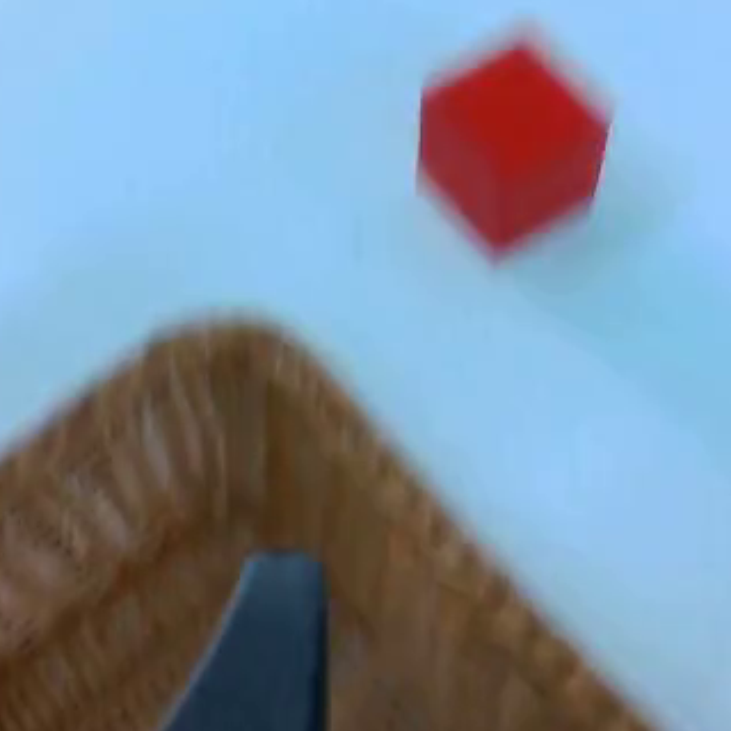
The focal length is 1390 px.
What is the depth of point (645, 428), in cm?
46.5
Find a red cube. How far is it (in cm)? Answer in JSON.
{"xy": [512, 138], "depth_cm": 47.4}
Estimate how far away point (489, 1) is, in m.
0.58
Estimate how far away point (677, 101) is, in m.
0.54
